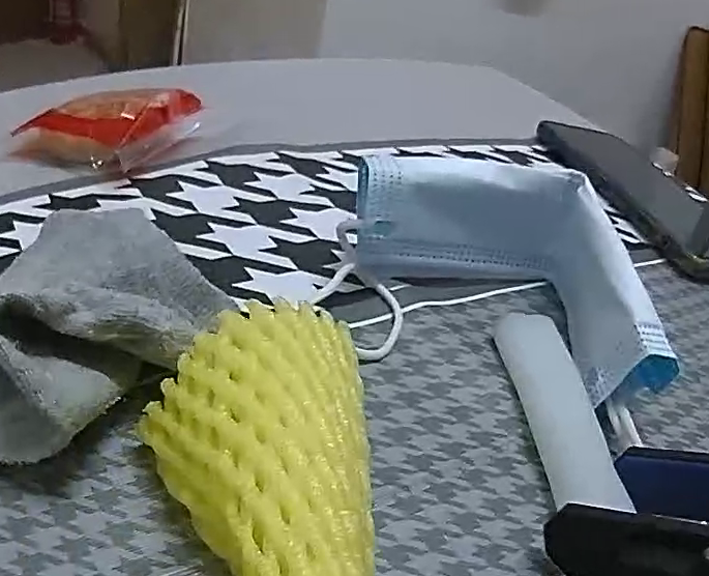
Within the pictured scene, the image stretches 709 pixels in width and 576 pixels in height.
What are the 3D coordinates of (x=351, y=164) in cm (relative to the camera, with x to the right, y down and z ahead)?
(-0.1, -6.2, 31.4)

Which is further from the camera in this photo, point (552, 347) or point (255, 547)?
point (552, 347)

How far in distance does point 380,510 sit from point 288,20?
4.583 ft

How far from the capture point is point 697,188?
2107 millimetres

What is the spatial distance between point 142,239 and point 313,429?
0.290 ft

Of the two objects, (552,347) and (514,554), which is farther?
(552,347)

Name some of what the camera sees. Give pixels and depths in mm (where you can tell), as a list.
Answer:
- yellow foam net (279, 447)
- grey cloth (59, 333): 139 mm

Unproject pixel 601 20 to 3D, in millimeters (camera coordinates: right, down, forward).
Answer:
(695, -797, 1619)

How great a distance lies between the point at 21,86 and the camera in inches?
97.22

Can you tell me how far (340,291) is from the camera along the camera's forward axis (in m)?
0.222

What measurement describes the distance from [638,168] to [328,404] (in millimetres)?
336

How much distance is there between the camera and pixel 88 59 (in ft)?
9.258

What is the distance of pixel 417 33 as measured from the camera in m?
1.377

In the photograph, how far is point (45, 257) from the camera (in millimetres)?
166

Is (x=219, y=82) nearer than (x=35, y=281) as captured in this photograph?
No

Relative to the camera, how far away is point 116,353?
0.152 m

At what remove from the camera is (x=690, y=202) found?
36.1cm

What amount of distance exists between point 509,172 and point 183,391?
147 mm
